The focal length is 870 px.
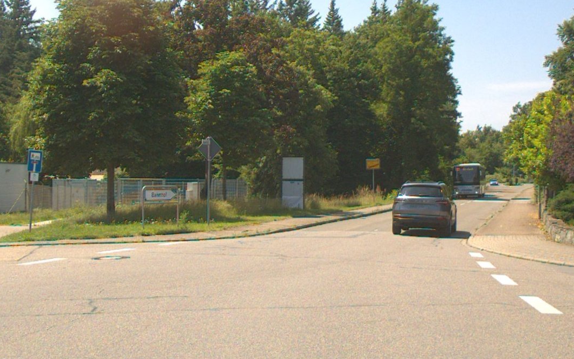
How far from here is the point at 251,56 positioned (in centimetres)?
4245

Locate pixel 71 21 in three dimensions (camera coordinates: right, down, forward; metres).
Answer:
(-8.34, -5.80, 33.31)

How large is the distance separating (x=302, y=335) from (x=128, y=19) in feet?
86.5

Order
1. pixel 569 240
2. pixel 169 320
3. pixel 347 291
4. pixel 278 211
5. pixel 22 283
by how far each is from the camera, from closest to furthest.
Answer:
pixel 169 320, pixel 347 291, pixel 22 283, pixel 569 240, pixel 278 211

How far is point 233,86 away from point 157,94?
17.4 ft

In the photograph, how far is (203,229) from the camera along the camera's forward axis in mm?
27301

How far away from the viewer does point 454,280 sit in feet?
43.3

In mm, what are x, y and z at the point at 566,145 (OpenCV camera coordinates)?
(7462, -859, 23448)

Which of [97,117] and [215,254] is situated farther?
[97,117]

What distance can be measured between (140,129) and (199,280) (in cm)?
2135

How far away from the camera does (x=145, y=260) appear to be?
16711mm

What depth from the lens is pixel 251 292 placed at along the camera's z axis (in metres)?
11.6

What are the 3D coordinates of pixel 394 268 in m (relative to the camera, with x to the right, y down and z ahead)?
(1.85, 1.45, 15.00)

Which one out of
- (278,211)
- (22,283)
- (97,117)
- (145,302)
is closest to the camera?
(145,302)

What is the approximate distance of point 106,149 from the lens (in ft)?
105

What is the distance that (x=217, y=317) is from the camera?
9.40 metres

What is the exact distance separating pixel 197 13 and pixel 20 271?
101 feet

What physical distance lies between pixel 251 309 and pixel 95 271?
5192 mm

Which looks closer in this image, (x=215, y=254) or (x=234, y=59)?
(x=215, y=254)

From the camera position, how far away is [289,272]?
46.6 ft

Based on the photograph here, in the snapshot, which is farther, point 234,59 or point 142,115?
point 234,59

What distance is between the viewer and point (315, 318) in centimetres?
951

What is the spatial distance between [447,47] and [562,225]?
193 feet
